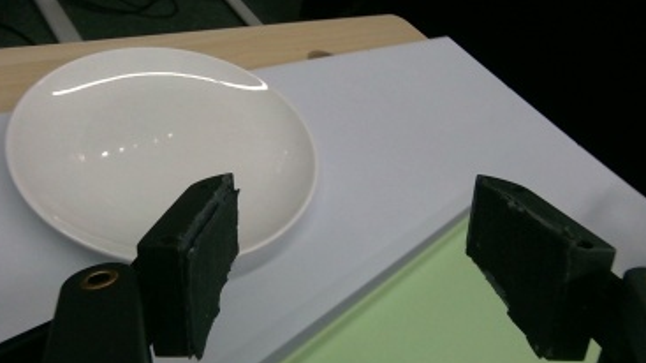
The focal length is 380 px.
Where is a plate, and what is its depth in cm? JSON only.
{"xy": [159, 141], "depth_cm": 28.3}
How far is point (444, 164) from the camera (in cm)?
39.5
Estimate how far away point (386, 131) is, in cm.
39.6
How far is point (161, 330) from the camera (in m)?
0.070
